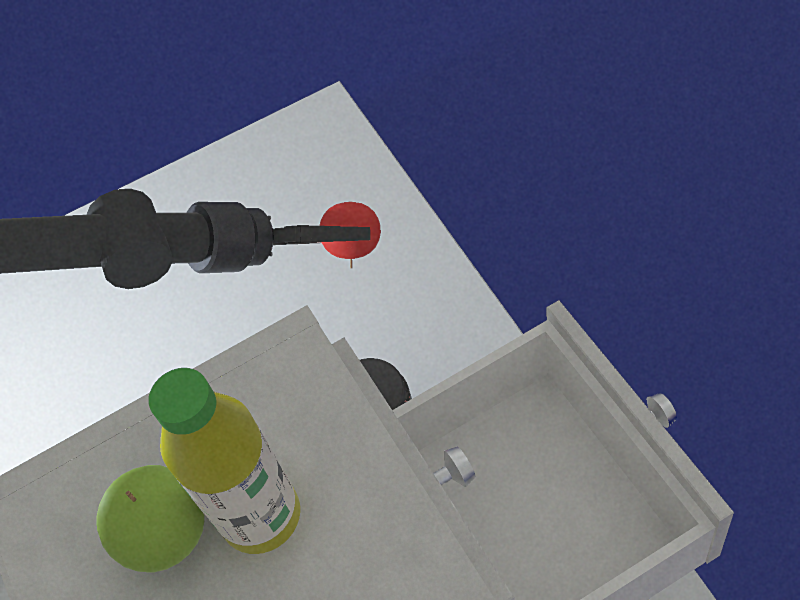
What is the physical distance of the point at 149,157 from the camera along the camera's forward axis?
113.77 inches

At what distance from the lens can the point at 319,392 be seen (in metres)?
0.68

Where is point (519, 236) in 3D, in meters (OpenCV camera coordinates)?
(0.289, -0.153, 2.575)

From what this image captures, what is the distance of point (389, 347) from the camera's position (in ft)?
4.44

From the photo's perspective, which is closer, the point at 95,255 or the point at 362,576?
the point at 362,576

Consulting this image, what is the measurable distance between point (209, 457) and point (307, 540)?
124 mm

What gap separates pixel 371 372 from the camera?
1168mm

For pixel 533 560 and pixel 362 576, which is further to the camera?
pixel 533 560

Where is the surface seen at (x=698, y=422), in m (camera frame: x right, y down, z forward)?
(0.631, 0.259, 2.252)

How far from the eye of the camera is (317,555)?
62.4 cm

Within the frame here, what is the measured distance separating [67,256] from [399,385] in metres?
0.39

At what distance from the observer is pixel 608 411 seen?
0.81 m

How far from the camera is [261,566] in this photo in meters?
0.62

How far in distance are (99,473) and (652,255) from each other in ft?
6.53

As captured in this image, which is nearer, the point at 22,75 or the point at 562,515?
the point at 562,515

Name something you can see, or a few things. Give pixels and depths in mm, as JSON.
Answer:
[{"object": "bottle", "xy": [224, 462], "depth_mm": 536}]

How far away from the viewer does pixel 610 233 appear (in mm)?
2542

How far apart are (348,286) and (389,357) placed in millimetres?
126
